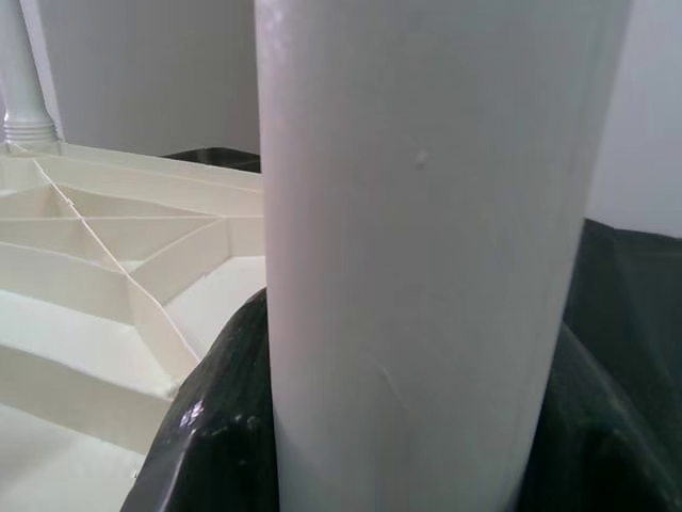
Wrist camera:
Please report the distance between the lens and the spot at (274,284).
0.058 m

Is the spot at (280,451) less than 0.1 m away from where the picture was taken?
Yes

Distance from the spot at (280,451) to the spot at (27,107)?
0.544 m

please estimate depth for the spot at (27,107)
0.458 m

How distant is the spot at (274,284) from the spot at (243,431)?
0.019 m

Give the depth of the spot at (177,400) relative to the camera.
0.064 m

Is the spot at (243,431) more in the foreground than the spot at (109,321)?
Yes

